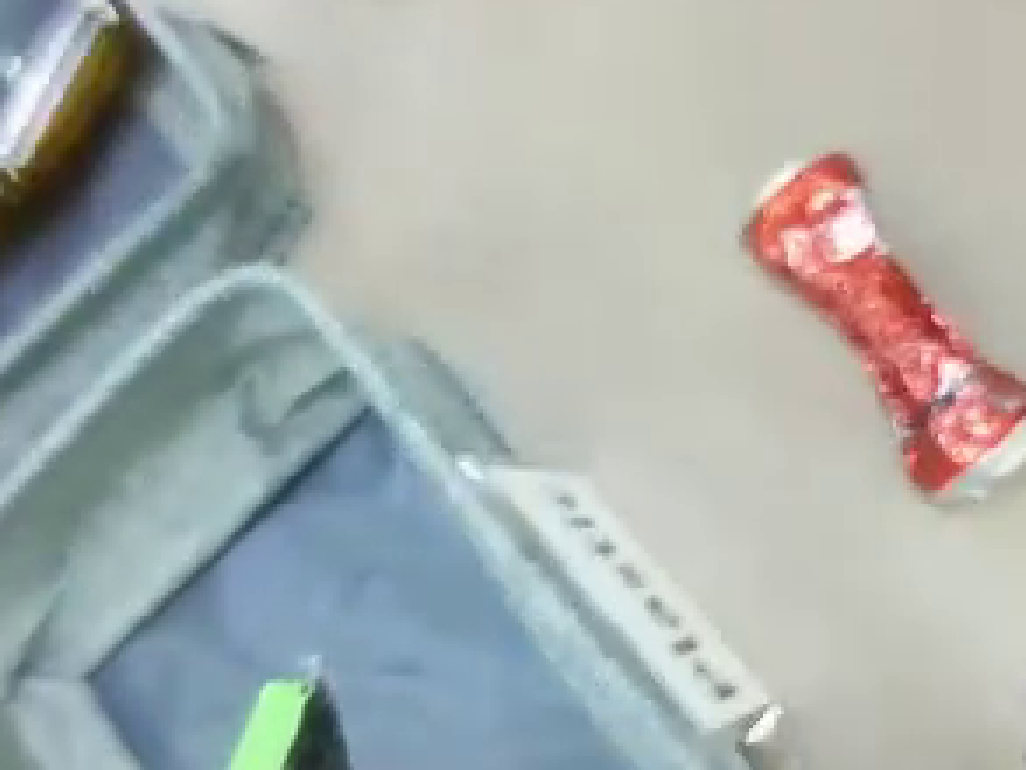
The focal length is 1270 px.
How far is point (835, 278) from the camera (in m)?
0.426
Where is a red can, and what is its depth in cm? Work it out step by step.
Location: (887, 323)
Endpoints: (772, 183), (1007, 478)
Apparent size = √((1007 - 772)² + (478 - 183)²) = 377 px
Actual size ≈ 12.8 cm
Depth = focal length × actual size / apparent size = 1270 × 12.8 / 377 = 43.1 cm
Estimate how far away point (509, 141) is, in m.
0.514
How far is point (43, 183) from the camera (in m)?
0.525
